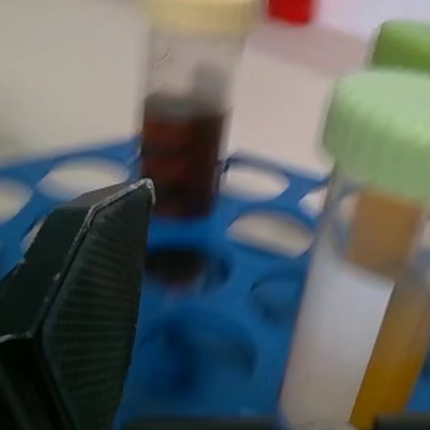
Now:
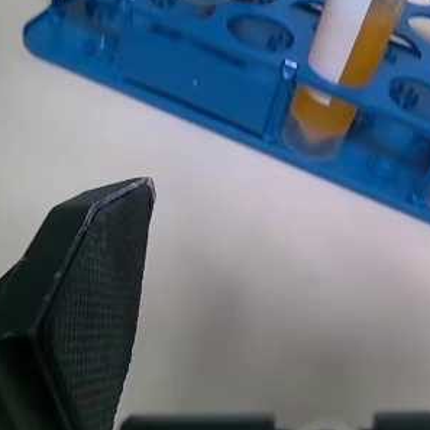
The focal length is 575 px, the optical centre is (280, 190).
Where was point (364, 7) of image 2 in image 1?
[368, 341]
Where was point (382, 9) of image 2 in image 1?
[402, 334]
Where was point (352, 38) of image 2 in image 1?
[353, 385]
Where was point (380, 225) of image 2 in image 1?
out of view
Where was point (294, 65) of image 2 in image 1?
hidden
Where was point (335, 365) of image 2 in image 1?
out of view
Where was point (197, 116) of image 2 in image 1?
out of view
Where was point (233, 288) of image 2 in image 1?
out of view
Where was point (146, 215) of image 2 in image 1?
on the gripper
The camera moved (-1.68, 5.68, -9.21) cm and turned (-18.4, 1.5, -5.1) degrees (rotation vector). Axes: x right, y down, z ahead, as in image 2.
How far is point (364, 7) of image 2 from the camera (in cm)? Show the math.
Match in image 1: (368, 341)
Lens distortion: small
Corrected for the turn = (368, 341) rotated by (18.4, -1.5, 5.1) degrees = (345, 159)
Shift in y = 159 - 7 = 152 px
Pixels from centre = 159 - 190 = -31 px
Depth = (focal length × move down - pixels from centre × move ahead) / shift = (575 × 5.68 - (-31) × (-9.21)) / 152 = (3266 - 285.51) / 152 = 2980.49 / 152 = 19.6 cm
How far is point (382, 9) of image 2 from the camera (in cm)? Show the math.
Match in image 1: (402, 334)
Lens distortion: small
Corrected for the turn = (402, 334) rotated by (18.4, -1.5, 5.1) degrees = (378, 156)
Shift in y = 156 - 9 = 147 px
Pixels from centre = 156 - 190 = -34 px
Depth = (focal length × move down - pixels from centre × move ahead) / shift = (575 × 5.68 - (-34) × (-9.21)) / 147 = (3266 - 313.14) / 147 = 2952.86 / 147 = 20.1 cm
